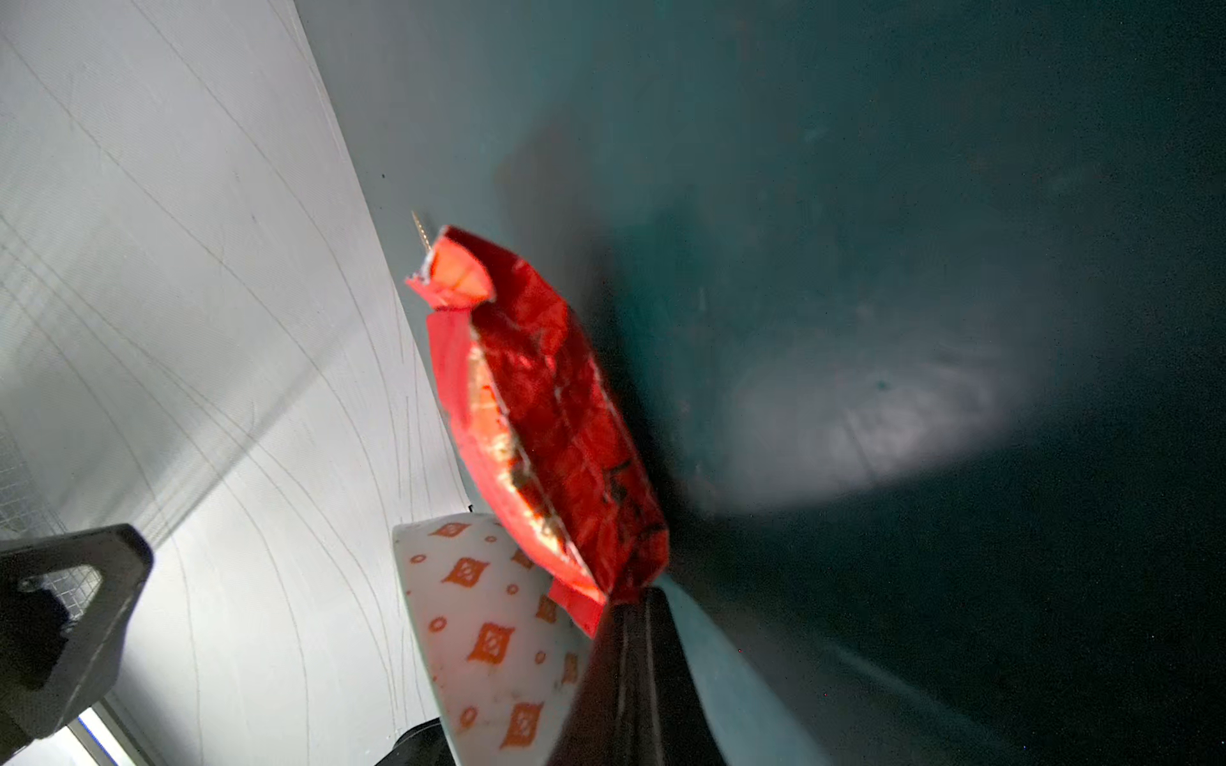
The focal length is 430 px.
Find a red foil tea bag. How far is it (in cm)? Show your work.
Location: (538, 429)
Opposite edges: (448, 226), (612, 598)
Span in pixels = √((612 - 448)² + (598 - 226)²) = 407 px
Physical span ≈ 7.3 cm
Depth = focal length · physical span / span in pixels = 430 · 7.3 / 407 = 7.7 cm
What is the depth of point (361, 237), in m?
0.48
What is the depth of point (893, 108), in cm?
3.7
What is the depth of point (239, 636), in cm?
49.3
